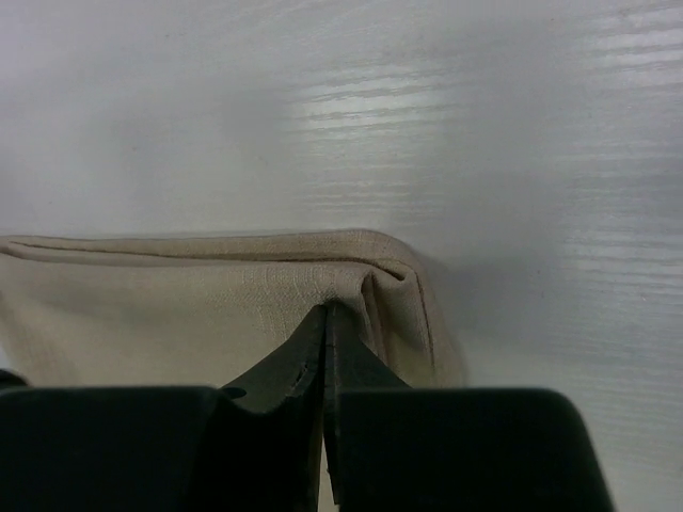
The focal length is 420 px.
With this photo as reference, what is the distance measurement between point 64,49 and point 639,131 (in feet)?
0.666

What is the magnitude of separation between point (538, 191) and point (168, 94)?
0.438ft

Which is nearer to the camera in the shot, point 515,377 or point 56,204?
point 515,377

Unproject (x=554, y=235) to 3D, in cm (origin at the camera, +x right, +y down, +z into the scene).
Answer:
(6.3, -0.7, 12.5)

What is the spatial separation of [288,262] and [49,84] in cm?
12.8

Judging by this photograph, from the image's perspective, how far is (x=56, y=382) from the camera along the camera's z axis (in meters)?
0.255

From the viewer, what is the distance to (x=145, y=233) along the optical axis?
18.5cm

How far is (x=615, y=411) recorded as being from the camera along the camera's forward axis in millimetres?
137

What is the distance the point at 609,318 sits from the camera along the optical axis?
0.419 ft

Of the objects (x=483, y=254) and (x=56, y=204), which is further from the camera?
(x=56, y=204)

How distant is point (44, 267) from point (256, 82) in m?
0.152

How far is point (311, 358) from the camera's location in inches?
3.69

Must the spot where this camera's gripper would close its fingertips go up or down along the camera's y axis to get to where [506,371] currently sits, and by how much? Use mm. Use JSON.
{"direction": "down", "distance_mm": 20}

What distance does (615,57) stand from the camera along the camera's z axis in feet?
0.344

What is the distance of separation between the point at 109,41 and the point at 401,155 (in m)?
0.120

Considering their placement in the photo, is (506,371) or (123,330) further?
(123,330)

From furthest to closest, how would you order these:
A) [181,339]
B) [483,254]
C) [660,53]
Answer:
[181,339], [483,254], [660,53]

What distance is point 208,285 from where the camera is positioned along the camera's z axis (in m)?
0.173

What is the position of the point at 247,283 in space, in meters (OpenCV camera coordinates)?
(-0.038, 0.009, 0.165)

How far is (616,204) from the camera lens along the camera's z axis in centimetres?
11.6

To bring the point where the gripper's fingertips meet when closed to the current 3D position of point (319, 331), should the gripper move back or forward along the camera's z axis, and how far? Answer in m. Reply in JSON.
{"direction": "back", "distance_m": 0.036}

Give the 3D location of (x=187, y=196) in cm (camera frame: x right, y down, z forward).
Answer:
(-6.3, -2.5, 17.0)

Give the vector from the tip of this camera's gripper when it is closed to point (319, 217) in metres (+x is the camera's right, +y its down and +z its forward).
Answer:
(-0.003, -0.034, 0.002)

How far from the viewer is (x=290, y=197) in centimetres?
15.3

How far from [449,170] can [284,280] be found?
71 mm

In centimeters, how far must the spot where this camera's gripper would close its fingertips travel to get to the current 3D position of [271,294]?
2.7

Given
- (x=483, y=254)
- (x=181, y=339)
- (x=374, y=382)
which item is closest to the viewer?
(x=374, y=382)
